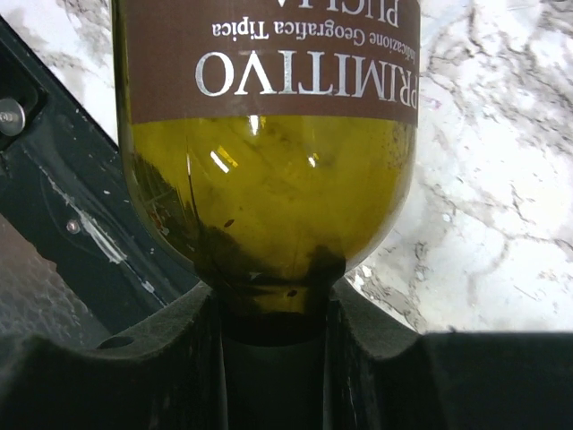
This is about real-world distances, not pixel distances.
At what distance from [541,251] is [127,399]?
0.280 meters

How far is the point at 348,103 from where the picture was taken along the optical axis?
0.270 feet

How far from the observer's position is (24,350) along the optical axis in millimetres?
37

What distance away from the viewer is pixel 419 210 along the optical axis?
268mm

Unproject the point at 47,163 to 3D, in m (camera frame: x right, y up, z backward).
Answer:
(-0.200, 0.043, -0.325)

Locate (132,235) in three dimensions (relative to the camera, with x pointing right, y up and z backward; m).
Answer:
(-0.127, -0.017, -0.322)

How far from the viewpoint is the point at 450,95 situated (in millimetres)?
249

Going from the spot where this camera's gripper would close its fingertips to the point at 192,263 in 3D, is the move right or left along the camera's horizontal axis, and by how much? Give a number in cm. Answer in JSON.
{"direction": "left", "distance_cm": 2.1}

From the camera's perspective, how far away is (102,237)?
327 millimetres

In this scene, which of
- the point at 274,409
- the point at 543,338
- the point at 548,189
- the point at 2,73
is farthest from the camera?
the point at 2,73

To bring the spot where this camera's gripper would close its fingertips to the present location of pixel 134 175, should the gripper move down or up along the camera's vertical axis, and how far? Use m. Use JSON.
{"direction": "up", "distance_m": 0.030}

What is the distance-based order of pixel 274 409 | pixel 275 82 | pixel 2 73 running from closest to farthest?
pixel 275 82, pixel 274 409, pixel 2 73

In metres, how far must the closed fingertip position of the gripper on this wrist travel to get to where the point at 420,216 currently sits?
0.154

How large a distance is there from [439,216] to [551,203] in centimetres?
7.1

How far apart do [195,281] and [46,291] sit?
0.148 metres

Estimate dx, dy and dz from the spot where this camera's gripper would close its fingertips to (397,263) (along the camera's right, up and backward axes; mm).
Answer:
(83, -15, -130)

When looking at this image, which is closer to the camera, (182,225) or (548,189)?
(182,225)

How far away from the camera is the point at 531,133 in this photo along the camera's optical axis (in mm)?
243

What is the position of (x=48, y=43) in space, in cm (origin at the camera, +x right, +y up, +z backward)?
(-18.6, 13.4, -30.5)

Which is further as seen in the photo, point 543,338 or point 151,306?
point 151,306

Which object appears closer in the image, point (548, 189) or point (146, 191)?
point (146, 191)

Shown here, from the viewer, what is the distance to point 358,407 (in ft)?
0.206

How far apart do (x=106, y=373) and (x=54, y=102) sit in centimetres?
33.3

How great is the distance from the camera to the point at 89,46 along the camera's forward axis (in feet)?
0.977

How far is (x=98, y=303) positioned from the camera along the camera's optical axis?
1.121 feet

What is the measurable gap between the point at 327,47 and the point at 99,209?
0.296m

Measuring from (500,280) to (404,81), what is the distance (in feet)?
0.738
